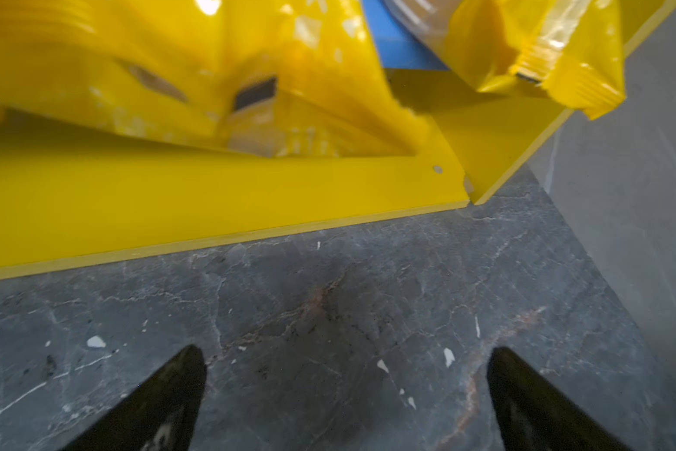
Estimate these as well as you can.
The yellow bag @ (549,45), left of the hand or right of it?

right

Tell me the along-axis distance from the gripper's tips to the yellow bag @ (549,45). Report lengths in m.

0.054

For the yellow bag @ (549,45), give the up-or-down offset from the gripper's boresight in the wrist image. Report lengths in m. Positive means up.

+0.084

